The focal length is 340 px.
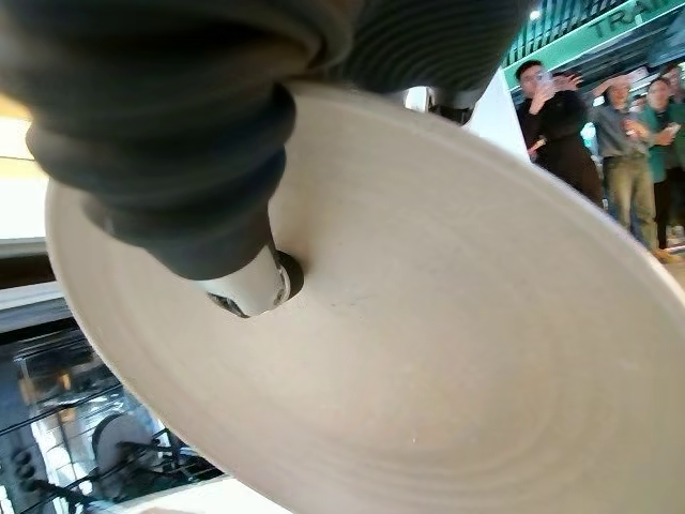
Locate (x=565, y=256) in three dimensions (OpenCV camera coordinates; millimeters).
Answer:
(48, -3, 69)

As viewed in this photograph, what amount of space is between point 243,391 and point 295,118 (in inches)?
5.35

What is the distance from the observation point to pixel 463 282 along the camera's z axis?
92mm

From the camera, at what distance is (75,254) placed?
10.4 centimetres

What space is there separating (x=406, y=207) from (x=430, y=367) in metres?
0.067

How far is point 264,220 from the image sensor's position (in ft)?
0.234

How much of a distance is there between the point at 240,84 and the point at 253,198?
0.061ft

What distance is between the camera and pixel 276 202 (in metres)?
0.103

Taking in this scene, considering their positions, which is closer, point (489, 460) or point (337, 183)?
point (337, 183)

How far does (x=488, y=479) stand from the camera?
125 mm

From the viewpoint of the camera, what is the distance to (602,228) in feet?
0.205

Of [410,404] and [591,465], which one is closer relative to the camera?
[591,465]

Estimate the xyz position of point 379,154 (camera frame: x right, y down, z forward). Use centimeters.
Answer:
(1.1, -2.5, 7.3)

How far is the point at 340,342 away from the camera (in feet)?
0.456

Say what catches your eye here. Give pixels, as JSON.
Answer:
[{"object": "plate", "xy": [450, 342]}]

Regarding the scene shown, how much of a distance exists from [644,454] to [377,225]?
86mm

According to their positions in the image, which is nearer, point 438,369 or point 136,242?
point 136,242

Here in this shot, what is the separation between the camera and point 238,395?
0.163 metres
